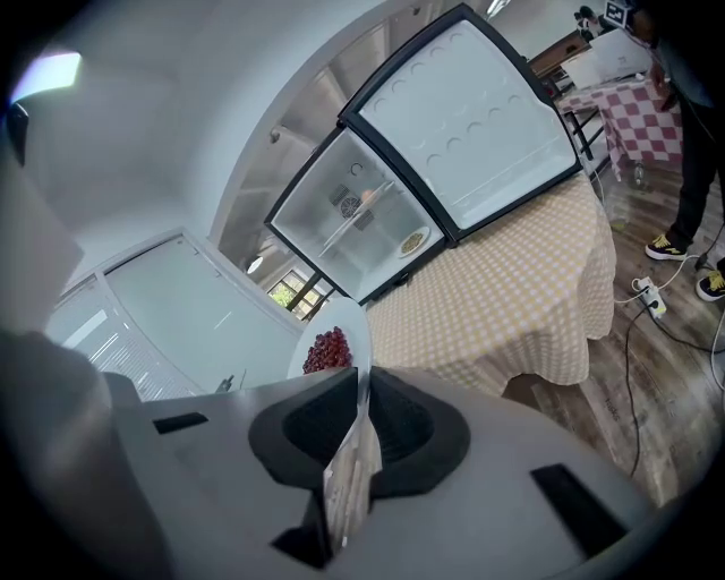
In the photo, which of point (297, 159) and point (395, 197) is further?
point (297, 159)

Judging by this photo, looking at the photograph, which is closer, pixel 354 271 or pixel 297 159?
pixel 354 271

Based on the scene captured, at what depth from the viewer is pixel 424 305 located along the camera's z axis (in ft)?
1.410

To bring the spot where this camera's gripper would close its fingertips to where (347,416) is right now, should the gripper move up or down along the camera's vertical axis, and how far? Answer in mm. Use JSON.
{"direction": "down", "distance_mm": 30}

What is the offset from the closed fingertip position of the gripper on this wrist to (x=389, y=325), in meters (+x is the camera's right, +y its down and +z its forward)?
(0.081, 0.070, 0.385)

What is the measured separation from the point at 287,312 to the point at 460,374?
1.698m

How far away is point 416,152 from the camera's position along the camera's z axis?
334 mm

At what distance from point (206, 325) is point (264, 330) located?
0.507 meters

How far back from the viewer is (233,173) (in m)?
1.153

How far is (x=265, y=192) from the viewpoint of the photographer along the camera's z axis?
3641 mm

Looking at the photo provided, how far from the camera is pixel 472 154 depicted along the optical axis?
11.61 inches

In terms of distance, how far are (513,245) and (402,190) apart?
324 millimetres

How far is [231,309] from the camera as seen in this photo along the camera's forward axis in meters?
1.304

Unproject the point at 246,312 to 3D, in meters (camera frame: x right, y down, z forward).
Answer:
(-1.092, 0.263, 1.404)

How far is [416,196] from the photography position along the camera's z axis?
1.449ft

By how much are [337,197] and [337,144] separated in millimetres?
256

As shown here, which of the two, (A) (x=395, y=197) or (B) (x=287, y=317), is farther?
(B) (x=287, y=317)

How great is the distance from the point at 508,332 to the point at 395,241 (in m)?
0.569

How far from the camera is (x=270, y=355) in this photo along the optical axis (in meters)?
1.333

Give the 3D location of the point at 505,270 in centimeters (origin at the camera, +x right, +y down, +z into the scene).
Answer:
(28.7, -2.8, 28.9)

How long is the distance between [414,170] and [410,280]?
1.110 ft

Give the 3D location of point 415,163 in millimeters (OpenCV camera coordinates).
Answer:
(122, -287, 352)

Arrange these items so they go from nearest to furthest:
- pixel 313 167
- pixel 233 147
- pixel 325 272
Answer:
pixel 313 167
pixel 325 272
pixel 233 147

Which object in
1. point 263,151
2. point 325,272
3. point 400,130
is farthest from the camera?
point 263,151

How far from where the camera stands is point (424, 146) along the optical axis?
0.321 meters

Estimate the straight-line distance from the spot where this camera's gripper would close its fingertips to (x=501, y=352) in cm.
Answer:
26.3

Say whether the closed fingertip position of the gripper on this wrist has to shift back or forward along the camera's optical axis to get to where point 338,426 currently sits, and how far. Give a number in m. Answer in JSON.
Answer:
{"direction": "back", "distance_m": 0.025}
